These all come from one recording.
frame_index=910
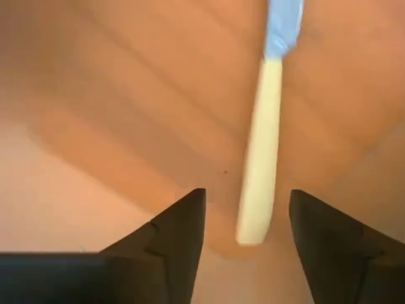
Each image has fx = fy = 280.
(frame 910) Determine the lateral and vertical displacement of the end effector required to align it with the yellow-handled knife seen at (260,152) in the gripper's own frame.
0.3 inches right and 0.0 inches up in the gripper's own frame.

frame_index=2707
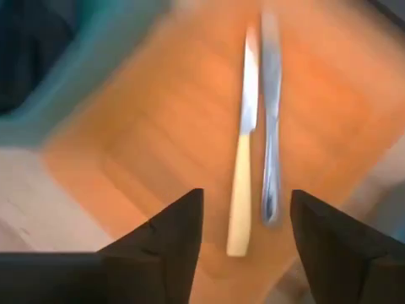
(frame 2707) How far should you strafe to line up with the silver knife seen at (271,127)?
My estimate is 1.2 inches right.

